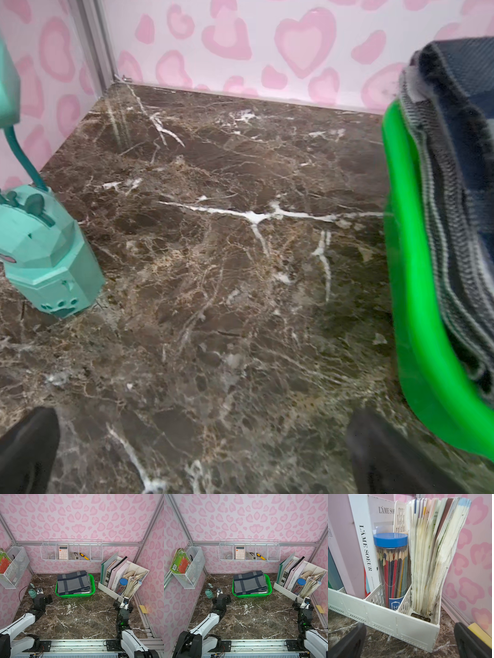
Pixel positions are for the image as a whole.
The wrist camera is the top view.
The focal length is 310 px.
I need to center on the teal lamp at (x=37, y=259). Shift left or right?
left

